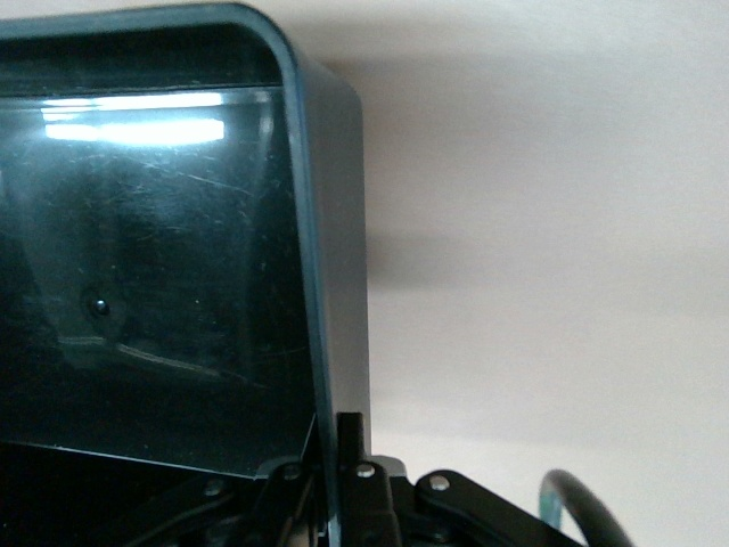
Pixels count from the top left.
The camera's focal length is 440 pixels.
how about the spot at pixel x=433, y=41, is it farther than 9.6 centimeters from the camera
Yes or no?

Yes

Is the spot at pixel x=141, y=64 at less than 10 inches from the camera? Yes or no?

Yes

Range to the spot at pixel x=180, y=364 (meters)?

Around 0.232 meters

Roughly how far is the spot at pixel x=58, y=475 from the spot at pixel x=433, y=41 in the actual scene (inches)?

Around 11.4 inches

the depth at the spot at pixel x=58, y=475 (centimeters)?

Around 22.8 centimeters

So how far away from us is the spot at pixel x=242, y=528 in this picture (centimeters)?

Around 8.9 centimeters

